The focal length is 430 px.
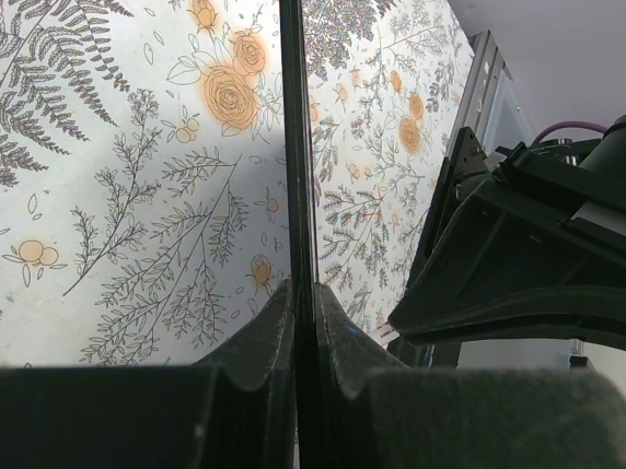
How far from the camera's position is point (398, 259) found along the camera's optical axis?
0.40 m

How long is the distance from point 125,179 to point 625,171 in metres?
0.23

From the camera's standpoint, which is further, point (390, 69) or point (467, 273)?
point (390, 69)

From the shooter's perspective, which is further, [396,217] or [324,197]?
[396,217]

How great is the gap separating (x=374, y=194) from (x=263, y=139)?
129 mm

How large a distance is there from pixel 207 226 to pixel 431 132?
0.31m

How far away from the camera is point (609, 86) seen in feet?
2.05

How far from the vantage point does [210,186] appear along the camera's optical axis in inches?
10.48

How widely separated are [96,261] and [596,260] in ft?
0.73

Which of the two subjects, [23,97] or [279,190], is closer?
[23,97]

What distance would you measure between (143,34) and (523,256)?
0.769ft

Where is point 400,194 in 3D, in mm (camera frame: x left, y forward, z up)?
(-84, 416, 39)

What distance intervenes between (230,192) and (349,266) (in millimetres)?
124

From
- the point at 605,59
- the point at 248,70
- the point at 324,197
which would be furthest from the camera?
the point at 605,59

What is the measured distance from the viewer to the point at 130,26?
9.46 inches

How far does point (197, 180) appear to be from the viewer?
0.853 feet

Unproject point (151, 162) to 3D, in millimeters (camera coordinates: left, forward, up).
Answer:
(91, 240, 41)

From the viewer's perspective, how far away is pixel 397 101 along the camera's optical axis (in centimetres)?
43.3

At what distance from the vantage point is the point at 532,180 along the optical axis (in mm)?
187

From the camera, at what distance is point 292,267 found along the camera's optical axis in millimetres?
110

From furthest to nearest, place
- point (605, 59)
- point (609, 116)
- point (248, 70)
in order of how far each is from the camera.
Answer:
point (609, 116) → point (605, 59) → point (248, 70)

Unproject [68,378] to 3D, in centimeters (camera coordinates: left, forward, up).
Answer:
(1.9, 3.3, -1.1)

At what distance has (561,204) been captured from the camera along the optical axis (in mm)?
179
